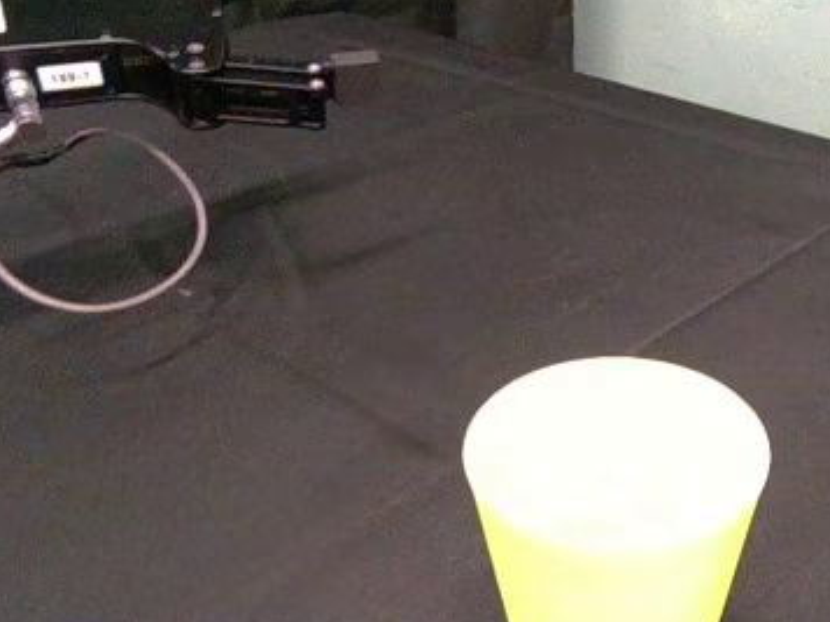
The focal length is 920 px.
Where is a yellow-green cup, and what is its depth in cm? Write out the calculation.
Pixel: (614, 467)
Edge pixels: (479, 507), (727, 588)
Apparent size = √((727 - 479)² + (588 - 507)²) = 261 px
Real size ≈ 5.6 cm
Distance from the camera = focal length × real size / apparent size = 920 × 5.6 / 261 = 19.7 cm
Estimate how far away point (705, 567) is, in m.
0.181
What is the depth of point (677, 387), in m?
0.214
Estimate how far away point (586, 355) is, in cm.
37.2
